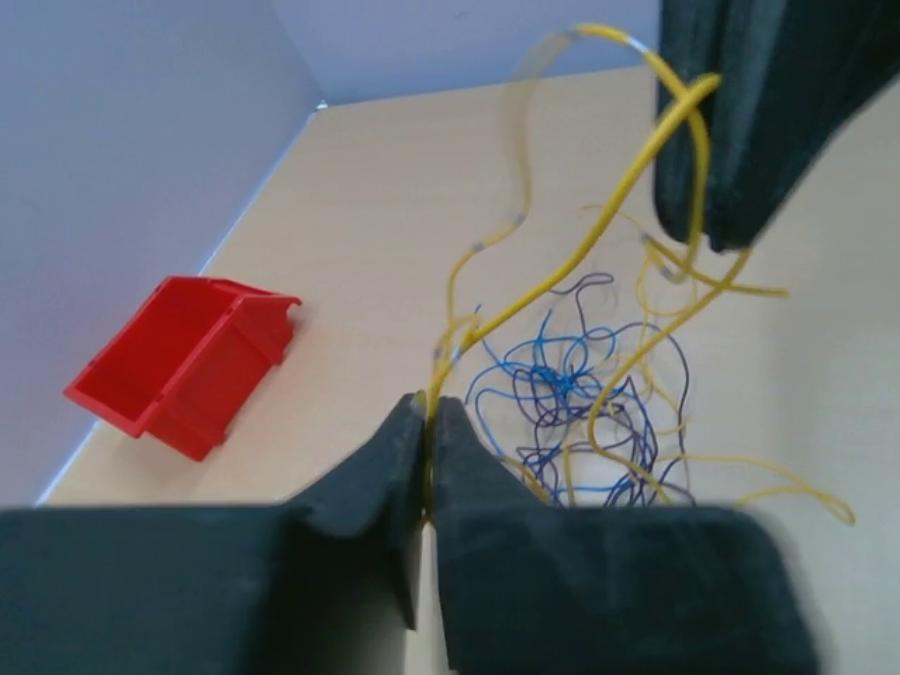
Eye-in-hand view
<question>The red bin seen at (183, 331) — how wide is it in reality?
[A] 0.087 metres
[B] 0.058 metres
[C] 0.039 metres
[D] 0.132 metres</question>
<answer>[D] 0.132 metres</answer>
